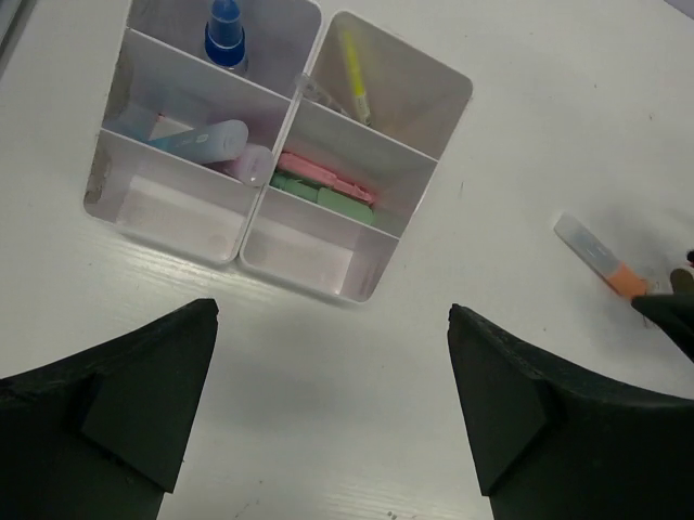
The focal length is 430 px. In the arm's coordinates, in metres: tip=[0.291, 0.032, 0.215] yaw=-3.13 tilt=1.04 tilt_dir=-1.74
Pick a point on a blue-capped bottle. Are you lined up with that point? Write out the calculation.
Blue-capped bottle: at (225, 35)
Going straight down, the gripper lands at: (265, 314)
Offset right in the image: about -0.040 m
Offset up in the image: about 0.147 m
Image right, in the arm's axes = (cos(yaw), sin(yaw)) = (cos(-3.13), sin(-3.13)) = (-1.000, -0.012)
Image up, in the arm's axes = (-sin(yaw), cos(yaw)) = (0.012, -1.000)
Move = offset right * image right + offset up * image up = -0.040 * (-1.000, -0.012) + 0.147 * (0.012, -1.000) = (0.042, -0.147) m
Goal = tip + move = (0.291, 0.032) + (0.042, -0.147) = (0.333, -0.115) m
Distance to move = sqrt(0.042^2 + (-0.147)^2) = 0.153 m
Lined up (within 0.02 m)? 0.153 >= 0.02, so no
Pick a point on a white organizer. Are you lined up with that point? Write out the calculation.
White organizer: at (165, 200)
Going straight down, the gripper lands at: (265, 314)
Offset right in the image: about -0.079 m
Offset up in the image: about 0.084 m
Image right, in the arm's axes = (cos(yaw), sin(yaw)) = (cos(-3.13), sin(-3.13)) = (-1.000, -0.012)
Image up, in the arm's axes = (-sin(yaw), cos(yaw)) = (0.012, -1.000)
Move = offset right * image right + offset up * image up = -0.079 * (-1.000, -0.012) + 0.084 * (0.012, -1.000) = (0.080, -0.083) m
Goal = tip + move = (0.291, 0.032) + (0.080, -0.083) = (0.371, -0.051) m
Distance to move = sqrt(0.080^2 + (-0.083)^2) = 0.115 m
Lined up (within 0.02 m)? 0.115 >= 0.02, so no
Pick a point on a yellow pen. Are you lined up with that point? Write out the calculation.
Yellow pen: at (348, 46)
Going straight down, the gripper lands at: (265, 314)
Offset right in the image: about 0.028 m
Offset up in the image: about 0.154 m
Image right, in the arm's axes = (cos(yaw), sin(yaw)) = (cos(-3.13), sin(-3.13)) = (-1.000, -0.012)
Image up, in the arm's axes = (-sin(yaw), cos(yaw)) = (0.012, -1.000)
Move = offset right * image right + offset up * image up = 0.028 * (-1.000, -0.012) + 0.154 * (0.012, -1.000) = (-0.026, -0.154) m
Goal = tip + move = (0.291, 0.032) + (-0.026, -0.154) = (0.265, -0.122) m
Distance to move = sqrt((-0.026)^2 + (-0.154)^2) = 0.156 m
Lined up (within 0.02 m)? 0.156 >= 0.02, so no
